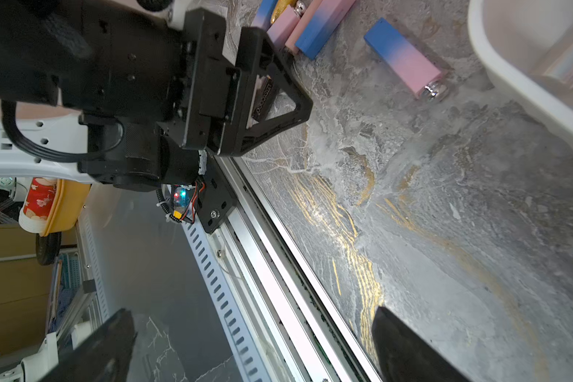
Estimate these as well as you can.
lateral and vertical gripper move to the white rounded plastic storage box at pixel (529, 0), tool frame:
right by 18.0 cm, up by 11.6 cm
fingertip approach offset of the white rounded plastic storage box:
13.6 cm
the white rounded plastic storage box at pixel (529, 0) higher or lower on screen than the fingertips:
higher
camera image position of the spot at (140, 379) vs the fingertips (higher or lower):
lower
